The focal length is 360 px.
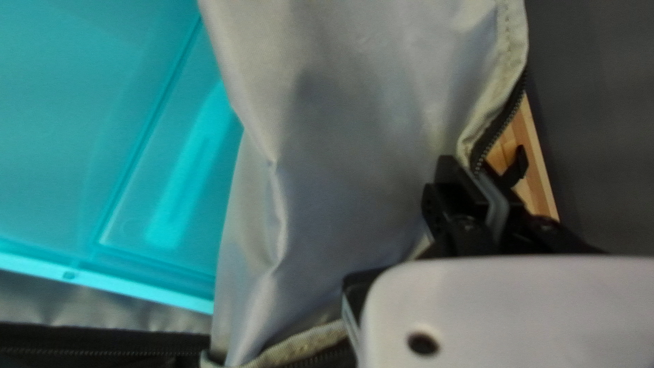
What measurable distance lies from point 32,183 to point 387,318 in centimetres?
14.6

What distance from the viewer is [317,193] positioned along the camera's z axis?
12.3cm

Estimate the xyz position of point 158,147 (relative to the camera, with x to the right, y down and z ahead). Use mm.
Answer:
(-73, -14, 162)

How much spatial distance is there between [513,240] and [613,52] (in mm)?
555

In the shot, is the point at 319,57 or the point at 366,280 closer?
the point at 366,280

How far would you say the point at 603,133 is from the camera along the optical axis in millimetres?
542

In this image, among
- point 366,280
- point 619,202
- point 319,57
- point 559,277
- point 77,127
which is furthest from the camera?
point 619,202

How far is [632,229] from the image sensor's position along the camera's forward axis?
0.549 metres

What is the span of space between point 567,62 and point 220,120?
0.588m

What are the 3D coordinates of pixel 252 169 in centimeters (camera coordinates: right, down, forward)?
(-2.5, -0.3, 12.8)

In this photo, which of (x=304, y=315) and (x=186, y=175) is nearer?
(x=304, y=315)

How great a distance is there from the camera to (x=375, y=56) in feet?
0.459

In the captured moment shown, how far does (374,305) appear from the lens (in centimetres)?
7.4

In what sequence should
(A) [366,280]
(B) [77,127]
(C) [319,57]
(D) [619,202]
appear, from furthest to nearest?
(D) [619,202] > (B) [77,127] > (C) [319,57] > (A) [366,280]

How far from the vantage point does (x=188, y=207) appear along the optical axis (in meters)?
0.166

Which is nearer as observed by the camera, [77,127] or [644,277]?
[644,277]

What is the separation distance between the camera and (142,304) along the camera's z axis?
0.179 metres

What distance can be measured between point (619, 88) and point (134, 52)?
0.623m

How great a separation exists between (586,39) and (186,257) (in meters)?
0.622

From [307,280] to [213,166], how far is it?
0.075 m

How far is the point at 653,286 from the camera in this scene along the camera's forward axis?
2.94 inches

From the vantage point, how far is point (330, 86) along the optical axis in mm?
128

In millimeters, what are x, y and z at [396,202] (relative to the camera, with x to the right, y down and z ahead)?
(31, 10, 150)
